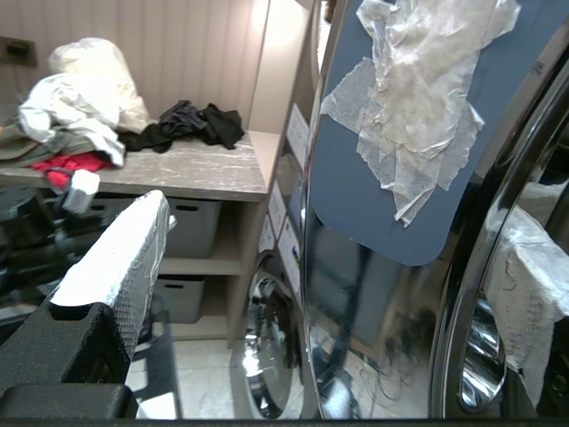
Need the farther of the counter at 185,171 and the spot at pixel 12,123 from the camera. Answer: counter at 185,171
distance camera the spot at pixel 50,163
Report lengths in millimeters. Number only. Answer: 1056
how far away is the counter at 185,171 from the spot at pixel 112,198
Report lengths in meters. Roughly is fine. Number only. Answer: 0.24
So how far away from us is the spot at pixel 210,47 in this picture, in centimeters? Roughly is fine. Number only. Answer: 142
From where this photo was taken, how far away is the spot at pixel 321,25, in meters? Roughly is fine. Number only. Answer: 0.75
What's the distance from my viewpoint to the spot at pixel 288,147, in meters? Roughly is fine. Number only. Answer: 1.00
